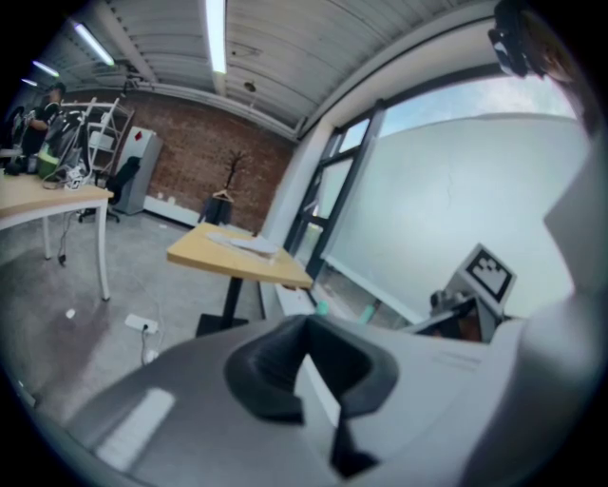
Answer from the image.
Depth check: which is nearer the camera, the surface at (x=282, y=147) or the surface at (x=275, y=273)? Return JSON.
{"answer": "surface at (x=275, y=273)"}

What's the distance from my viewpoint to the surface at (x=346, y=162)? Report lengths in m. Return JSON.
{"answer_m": 1.54}

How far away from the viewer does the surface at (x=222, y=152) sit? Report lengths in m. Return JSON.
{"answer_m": 2.34}

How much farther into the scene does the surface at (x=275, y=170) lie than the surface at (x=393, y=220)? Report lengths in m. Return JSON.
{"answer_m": 1.98}

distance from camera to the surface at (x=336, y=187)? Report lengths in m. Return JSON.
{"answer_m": 1.64}

